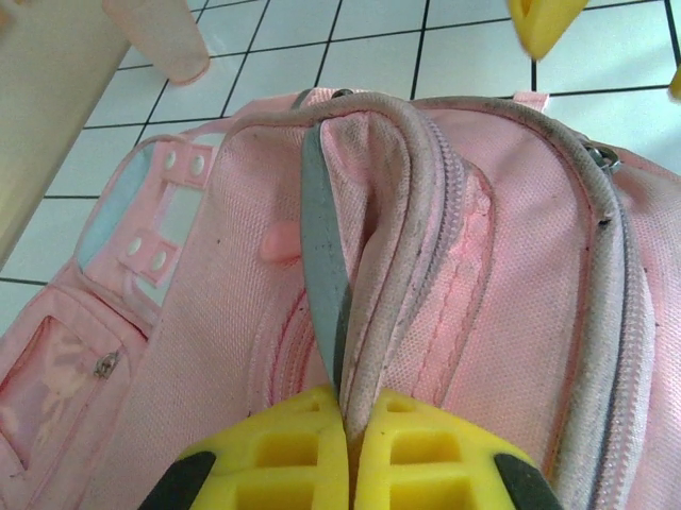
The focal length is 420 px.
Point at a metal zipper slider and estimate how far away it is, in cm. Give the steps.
Position in the image: (104, 366)
Edge pixels: (99, 376), (111, 352)
Apparent size = sqrt((111 - 99)^2 + (376 - 352)^2) = 27 px
Actual size ≈ 1.4 cm
Depth = focal length * actual size / apparent size = 420 * 1.4 / 27 = 21.8 cm
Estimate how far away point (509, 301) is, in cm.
9.3
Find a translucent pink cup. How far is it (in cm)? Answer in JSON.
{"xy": [160, 27], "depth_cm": 42.2}
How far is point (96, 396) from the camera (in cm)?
22.0
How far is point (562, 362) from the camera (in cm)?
8.4
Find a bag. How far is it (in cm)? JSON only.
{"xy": [458, 254], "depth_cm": 9.7}
